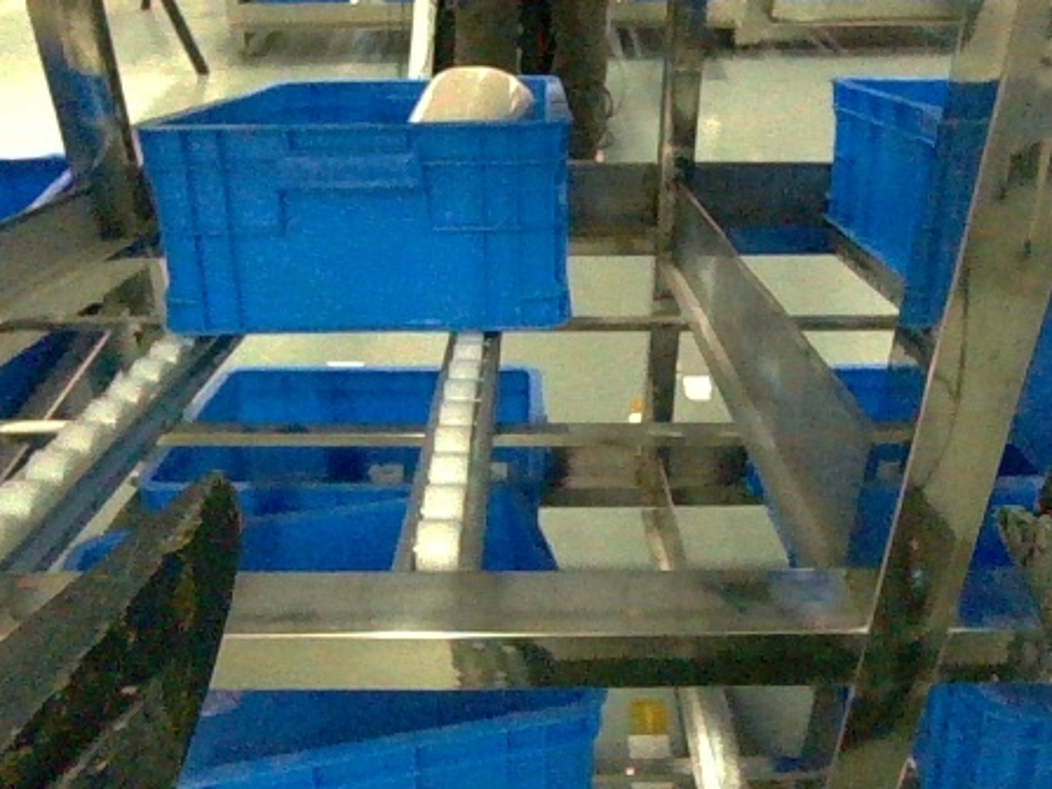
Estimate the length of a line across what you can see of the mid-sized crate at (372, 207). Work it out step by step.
Physical size: about 30.4 cm
Endpoints: (157, 211), (570, 204)
Size in the image = sqrt((570 - 157)^2 + (211 - 204)^2) = 413 px
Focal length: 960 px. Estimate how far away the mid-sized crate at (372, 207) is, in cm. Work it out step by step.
Distance from the camera = focal length * physical size / size in the image = 960 * 30.4 / 413 = 70.7 cm
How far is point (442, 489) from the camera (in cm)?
54.1
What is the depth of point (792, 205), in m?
1.121
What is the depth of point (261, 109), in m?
0.944
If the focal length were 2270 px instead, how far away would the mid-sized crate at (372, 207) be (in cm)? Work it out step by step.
Distance from the camera = focal length * physical size / size in the image = 2270 * 30.4 / 413 = 167.1 cm
